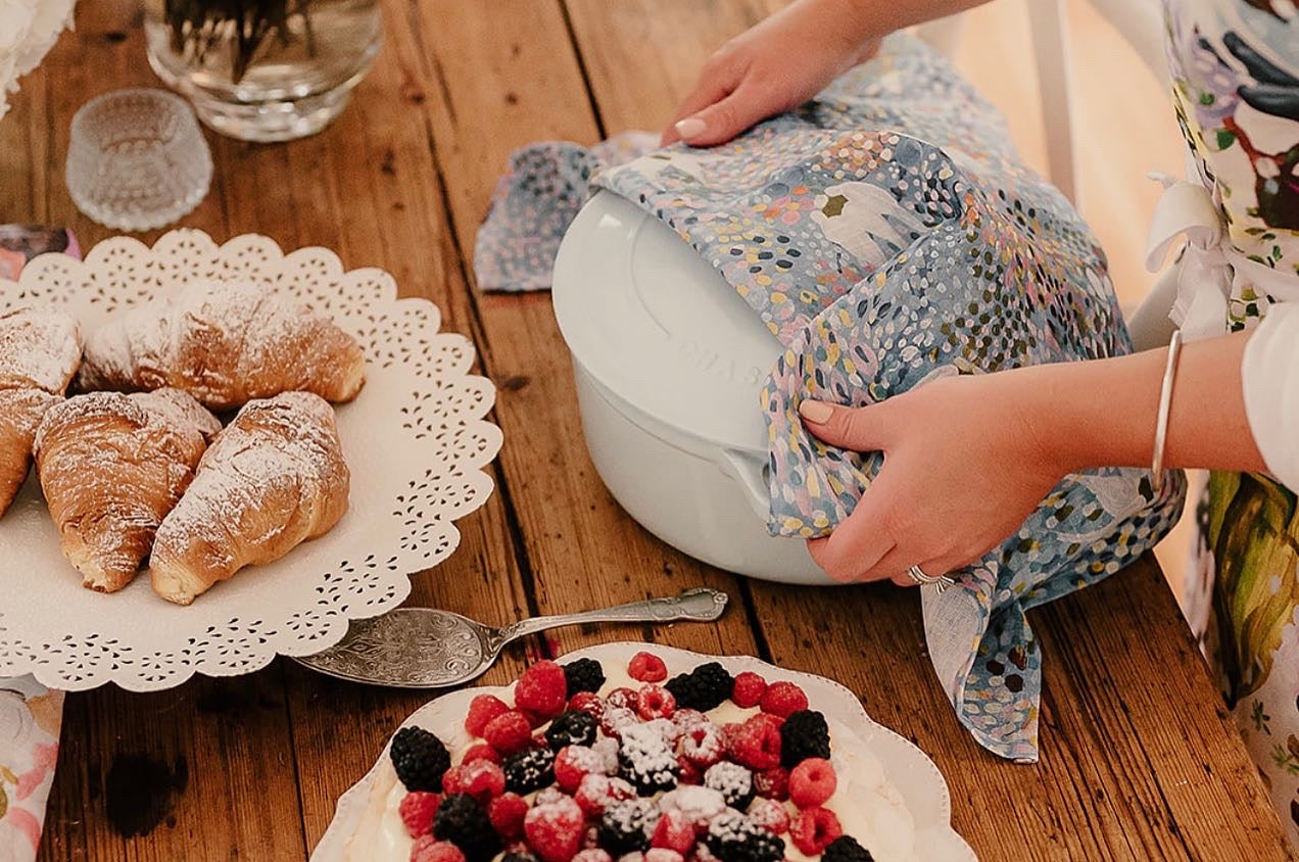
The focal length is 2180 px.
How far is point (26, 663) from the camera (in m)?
0.947
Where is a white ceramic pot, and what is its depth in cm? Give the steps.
Pixel: (673, 389)
Opposite edges: (595, 195), (755, 576)
Size in pixels = sqrt((755 - 595)**2 + (576 - 195)**2) = 413 px
True size ~ 19.7 cm
Distance = focal length * true size / size in pixels = 2180 * 19.7 / 413 = 104.0 cm
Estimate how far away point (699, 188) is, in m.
1.097
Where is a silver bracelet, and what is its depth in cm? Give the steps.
Pixel: (1164, 412)
Opposite edges: (1154, 491), (1175, 330)
Size in pixels = sqrt((1175 - 1154)**2 + (491 - 330)**2) = 162 px
True size ~ 6.8 cm
Distance = focal length * true size / size in pixels = 2180 * 6.8 / 162 = 91.5 cm
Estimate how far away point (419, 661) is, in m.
1.014
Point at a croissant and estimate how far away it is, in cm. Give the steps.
Pixel: (225, 348)
Opposite edges: (87, 345), (363, 353)
Size in pixels = sqrt((363 - 87)**2 + (353 - 345)**2) = 276 px
True size ~ 13.5 cm
Distance = focal length * true size / size in pixels = 2180 * 13.5 / 276 = 106.6 cm
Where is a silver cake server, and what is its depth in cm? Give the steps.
Pixel: (476, 641)
Opposite edges: (300, 661), (725, 599)
Size in pixels = sqrt((725 - 300)**2 + (661 - 599)**2) = 429 px
True size ~ 20.1 cm
Distance = focal length * true size / size in pixels = 2180 * 20.1 / 429 = 102.1 cm
